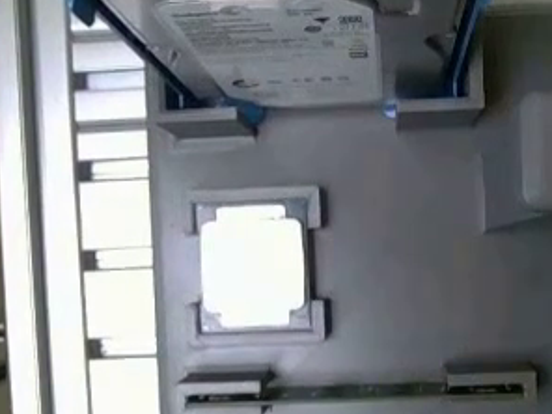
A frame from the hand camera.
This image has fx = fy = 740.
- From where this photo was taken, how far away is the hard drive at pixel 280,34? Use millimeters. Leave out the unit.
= 226
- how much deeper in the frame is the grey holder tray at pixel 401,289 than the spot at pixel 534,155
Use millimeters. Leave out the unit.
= 136
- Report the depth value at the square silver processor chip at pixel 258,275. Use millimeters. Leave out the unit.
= 302
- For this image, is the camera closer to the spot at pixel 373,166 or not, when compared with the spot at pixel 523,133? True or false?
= False
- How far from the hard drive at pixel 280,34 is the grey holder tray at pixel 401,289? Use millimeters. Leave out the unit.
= 128
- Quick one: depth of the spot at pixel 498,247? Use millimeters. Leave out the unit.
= 300
